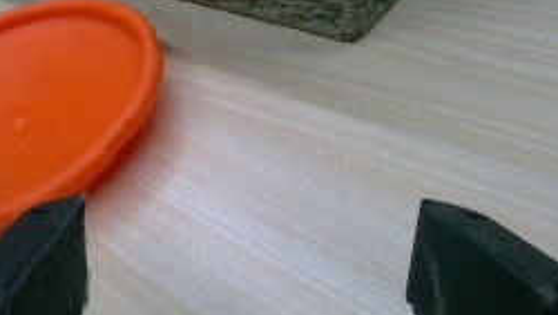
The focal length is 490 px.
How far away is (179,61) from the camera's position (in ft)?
0.796

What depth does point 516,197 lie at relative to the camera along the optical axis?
170 millimetres

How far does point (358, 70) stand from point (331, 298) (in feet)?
0.359

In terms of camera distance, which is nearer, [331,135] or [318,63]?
[331,135]

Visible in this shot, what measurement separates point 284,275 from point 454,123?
8.9 cm

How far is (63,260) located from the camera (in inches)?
3.03

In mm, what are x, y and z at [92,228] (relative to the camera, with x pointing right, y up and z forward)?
(-71, -27, 175)

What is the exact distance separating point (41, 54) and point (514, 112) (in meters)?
0.217

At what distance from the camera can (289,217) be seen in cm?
17.2

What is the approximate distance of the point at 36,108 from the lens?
22.1cm

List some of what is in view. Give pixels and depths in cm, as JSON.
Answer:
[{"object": "orange plate", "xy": [5, 123], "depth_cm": 21.6}]

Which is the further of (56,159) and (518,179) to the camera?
(56,159)

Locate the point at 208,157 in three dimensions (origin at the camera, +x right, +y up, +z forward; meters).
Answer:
(-0.029, 0.000, 0.195)

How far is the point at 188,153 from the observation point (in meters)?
0.198

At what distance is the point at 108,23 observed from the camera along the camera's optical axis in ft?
0.795

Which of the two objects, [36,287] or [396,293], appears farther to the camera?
[396,293]

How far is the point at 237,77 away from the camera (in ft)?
0.750

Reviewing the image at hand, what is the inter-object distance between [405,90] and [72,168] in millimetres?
136
